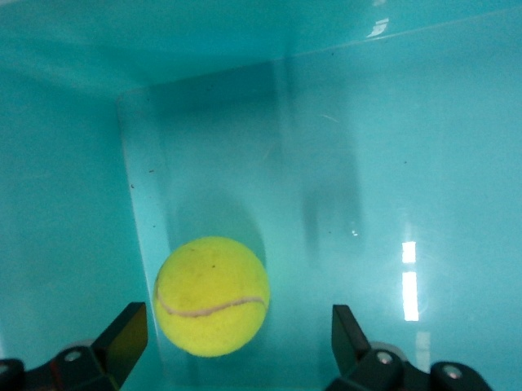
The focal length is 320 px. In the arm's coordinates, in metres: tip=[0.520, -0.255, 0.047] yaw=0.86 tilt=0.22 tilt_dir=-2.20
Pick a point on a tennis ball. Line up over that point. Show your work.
Tennis ball: at (210, 287)
Going straight down, the gripper lands at: (242, 311)
Offset right in the picture ≈ -0.012 m
Offset up in the picture ≈ 0.017 m
Picture right, in the arm's axes = (cos(yaw), sin(yaw)) = (cos(0.86), sin(0.86)) = (0.652, 0.758)
Picture up, in the arm's axes = (-sin(yaw), cos(yaw)) = (-0.758, 0.652)
Move = offset right · picture right + offset up · picture up = -0.012 · (0.652, 0.758) + 0.017 · (-0.758, 0.652) = (-0.021, 0.002) m
Target = tip + move = (0.520, -0.255) + (-0.021, 0.002) = (0.499, -0.253) m
Distance to move = √((-0.021)² + 0.002²) = 0.021 m
Lined up before moving (within 0.02 m)? 0.021 ≥ 0.02, so no
